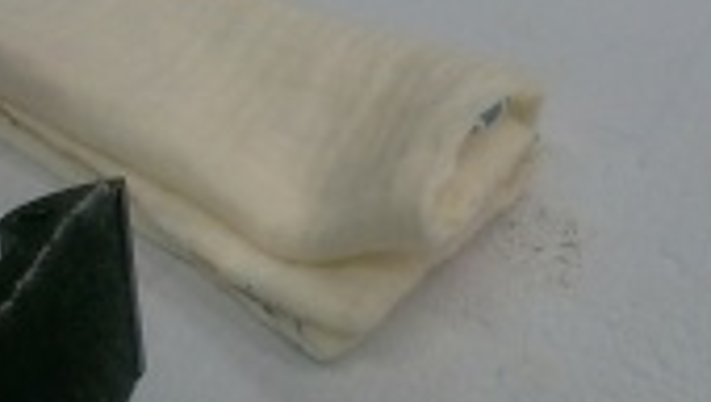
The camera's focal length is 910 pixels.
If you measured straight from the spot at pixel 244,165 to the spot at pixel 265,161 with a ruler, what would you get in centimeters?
0.5 cm

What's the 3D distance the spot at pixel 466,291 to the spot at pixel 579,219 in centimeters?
3.4 cm

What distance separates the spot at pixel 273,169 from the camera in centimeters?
19.4 cm

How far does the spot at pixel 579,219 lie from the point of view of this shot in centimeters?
20.5 cm

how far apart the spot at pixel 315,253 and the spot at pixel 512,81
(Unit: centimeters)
5.4 cm

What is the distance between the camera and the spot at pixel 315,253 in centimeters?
18.1 cm

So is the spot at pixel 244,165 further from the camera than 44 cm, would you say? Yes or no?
No

